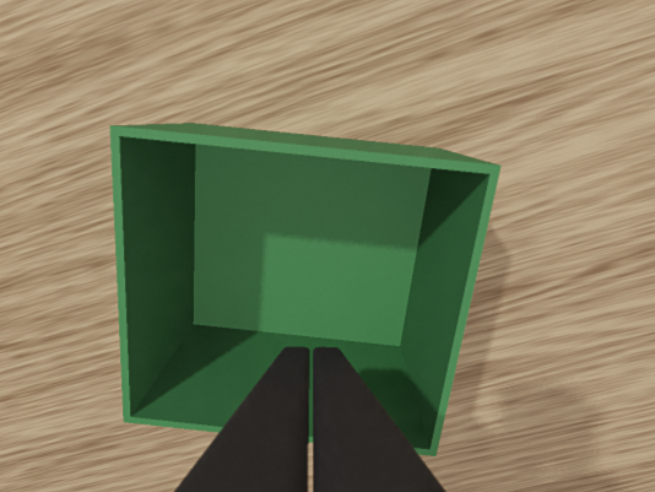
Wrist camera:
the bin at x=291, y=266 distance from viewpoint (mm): 193
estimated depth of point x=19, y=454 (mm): 230
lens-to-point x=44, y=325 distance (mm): 207
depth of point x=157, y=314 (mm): 154
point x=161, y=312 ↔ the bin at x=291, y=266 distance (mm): 60
